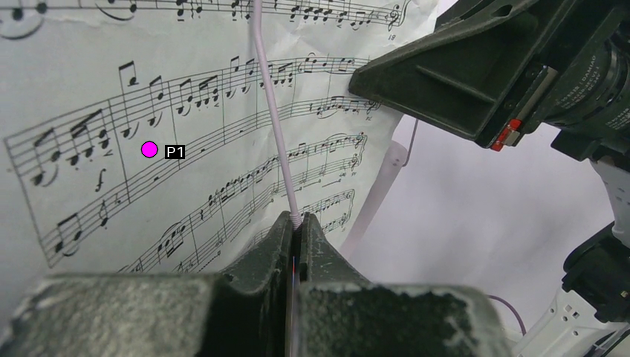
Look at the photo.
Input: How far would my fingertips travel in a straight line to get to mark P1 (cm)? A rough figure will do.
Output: 7 cm
